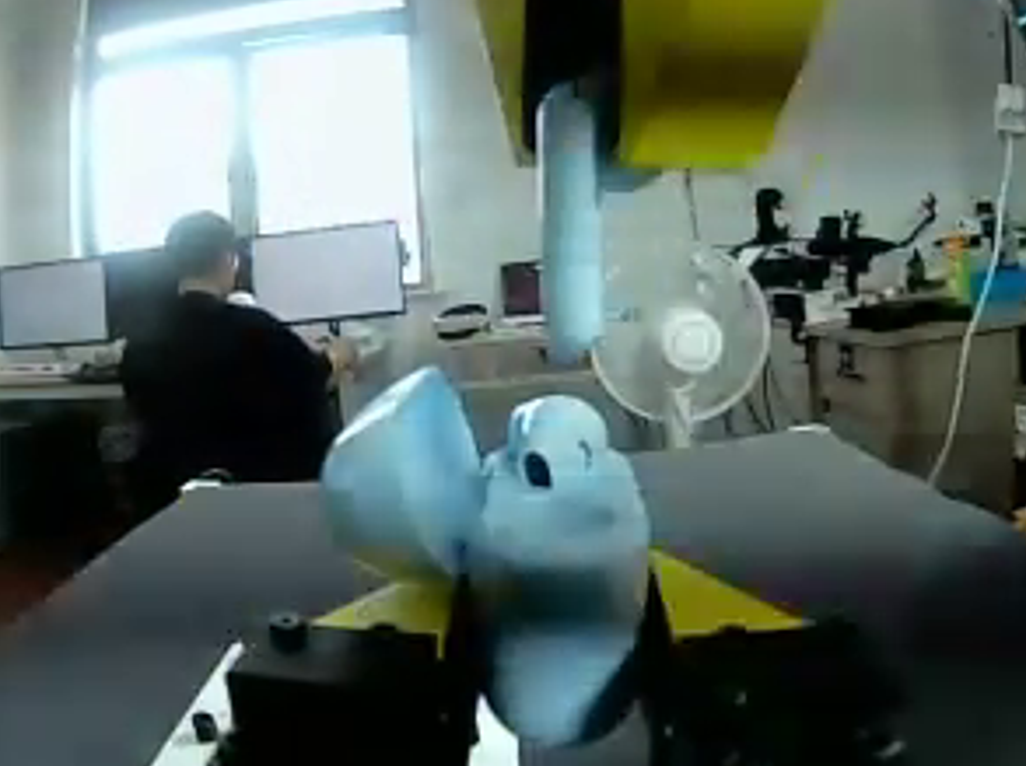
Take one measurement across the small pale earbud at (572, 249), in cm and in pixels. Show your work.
True span ≈ 3.4 cm
Edges: (567, 82), (576, 362)
Apparent span = sqrt((576 - 567)^2 + (362 - 82)^2) = 280 px
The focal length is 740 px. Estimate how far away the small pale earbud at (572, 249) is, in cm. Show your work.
Depth = focal length * true span / apparent span = 740 * 3.4 / 280 = 9.0 cm
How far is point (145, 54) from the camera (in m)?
2.825
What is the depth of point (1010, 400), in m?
1.632
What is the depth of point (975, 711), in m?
0.235
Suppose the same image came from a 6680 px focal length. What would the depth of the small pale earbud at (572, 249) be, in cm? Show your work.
Depth = focal length * true span / apparent span = 6680 * 3.4 / 280 = 81.1 cm
